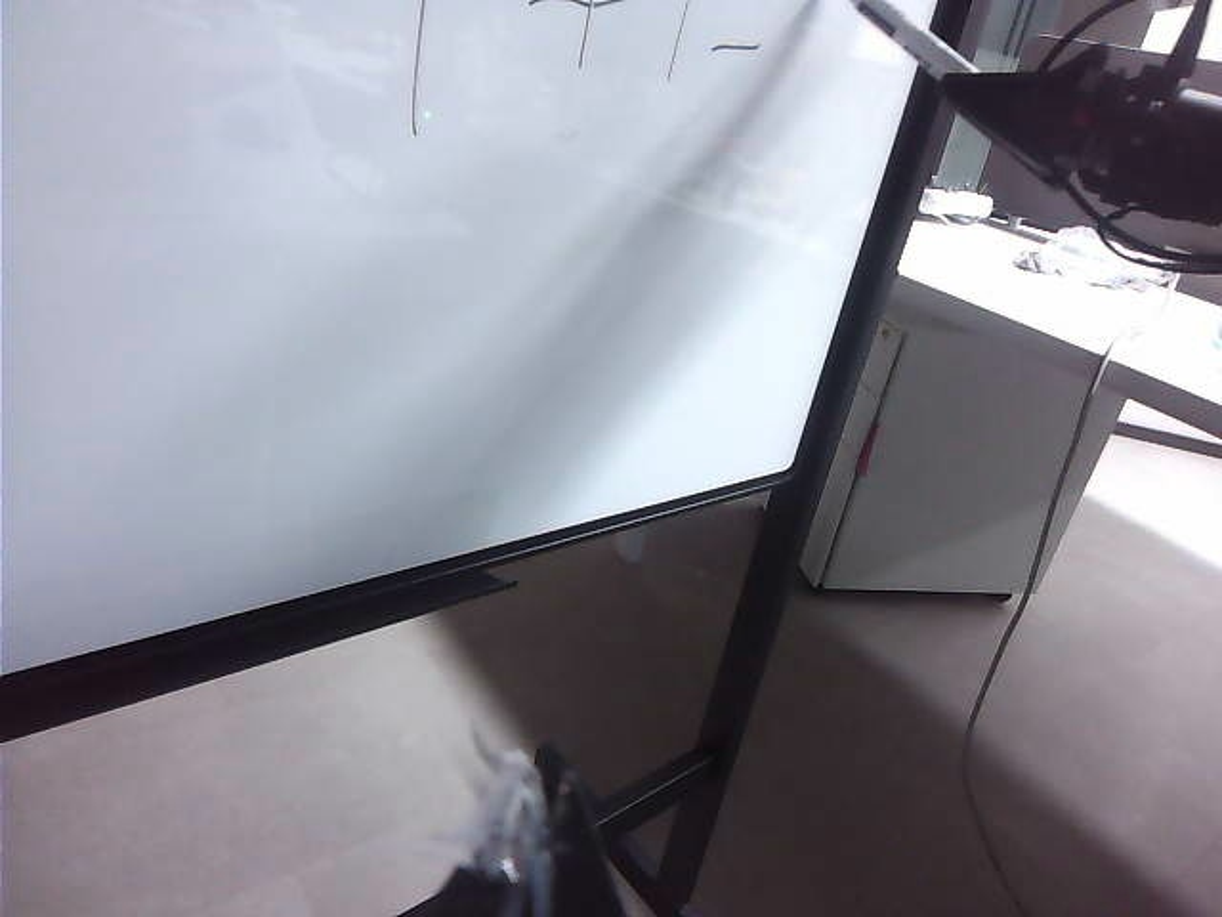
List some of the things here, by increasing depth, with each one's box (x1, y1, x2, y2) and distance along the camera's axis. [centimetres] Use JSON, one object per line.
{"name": "whiteboard", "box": [0, 0, 913, 672], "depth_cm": 39.2}
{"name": "white cabinet", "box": [802, 281, 1125, 594], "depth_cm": 172.3}

